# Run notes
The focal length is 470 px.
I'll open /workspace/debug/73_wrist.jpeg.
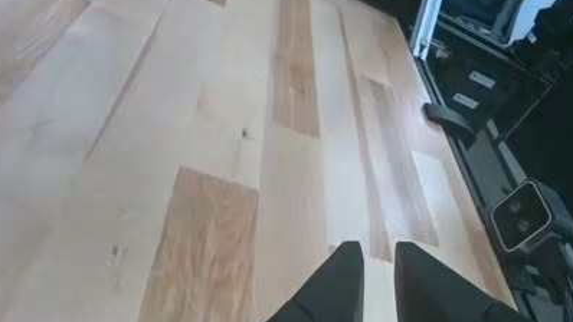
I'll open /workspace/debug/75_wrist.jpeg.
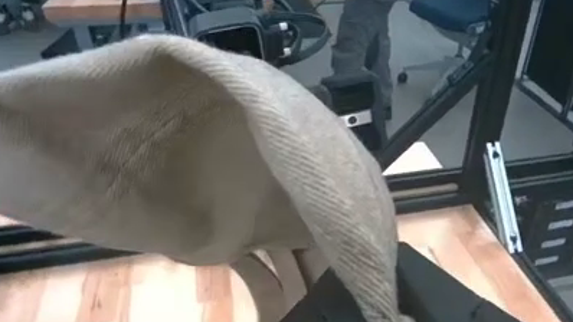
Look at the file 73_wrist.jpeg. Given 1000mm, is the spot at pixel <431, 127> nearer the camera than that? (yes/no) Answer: Yes.
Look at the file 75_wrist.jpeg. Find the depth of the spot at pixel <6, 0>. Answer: 4040mm.
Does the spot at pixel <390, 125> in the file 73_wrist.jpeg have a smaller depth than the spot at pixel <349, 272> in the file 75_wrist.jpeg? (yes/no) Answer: No.
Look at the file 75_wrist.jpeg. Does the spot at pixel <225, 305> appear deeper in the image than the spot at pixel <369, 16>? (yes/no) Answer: No.
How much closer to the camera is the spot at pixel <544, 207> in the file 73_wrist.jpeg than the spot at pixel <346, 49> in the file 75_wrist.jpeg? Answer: 1982mm.
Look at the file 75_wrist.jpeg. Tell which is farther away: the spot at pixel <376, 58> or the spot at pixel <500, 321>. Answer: The spot at pixel <376, 58>.
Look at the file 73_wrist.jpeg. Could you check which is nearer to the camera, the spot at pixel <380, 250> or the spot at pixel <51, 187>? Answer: The spot at pixel <51, 187>.
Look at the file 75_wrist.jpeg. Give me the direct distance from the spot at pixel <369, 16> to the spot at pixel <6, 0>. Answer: 3248mm.
